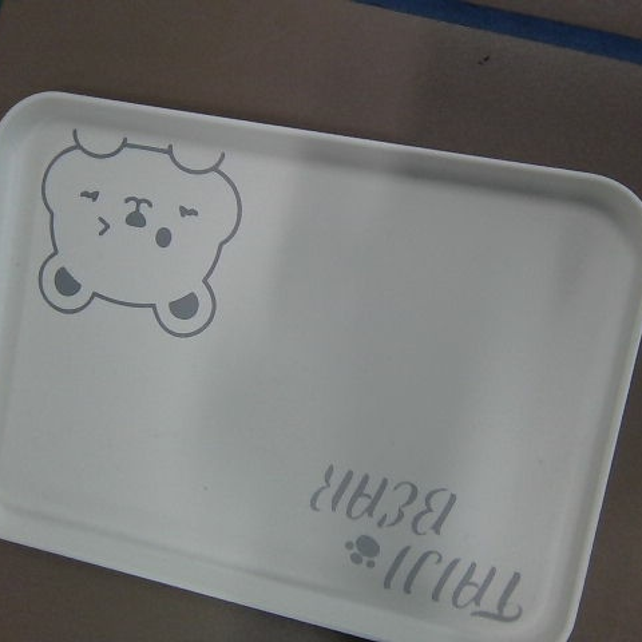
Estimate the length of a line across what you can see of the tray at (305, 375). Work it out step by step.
Physical span ≈ 22.3 cm
Edge pixels: (261, 608), (334, 136)
Apparent span = sqrt((334 - 261)^2 + (608 - 136)^2) = 478 px
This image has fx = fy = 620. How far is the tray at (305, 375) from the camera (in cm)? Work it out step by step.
Distance = focal length * physical span / apparent span = 620 * 22.3 / 478 = 28.9 cm
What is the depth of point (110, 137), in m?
0.298
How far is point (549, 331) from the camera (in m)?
0.272
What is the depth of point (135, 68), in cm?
29.6
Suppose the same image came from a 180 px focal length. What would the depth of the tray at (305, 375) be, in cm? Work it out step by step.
Distance = focal length * physical span / apparent span = 180 * 22.3 / 478 = 8.4 cm
